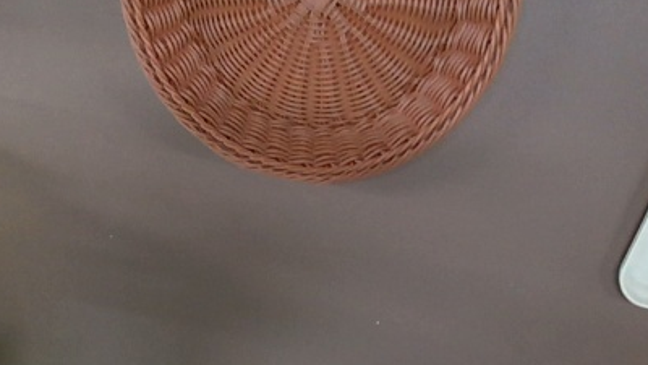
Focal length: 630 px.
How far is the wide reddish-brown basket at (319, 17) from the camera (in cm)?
47.2
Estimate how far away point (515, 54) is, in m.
0.510
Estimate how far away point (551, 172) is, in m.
0.548
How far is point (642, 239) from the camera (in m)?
0.562
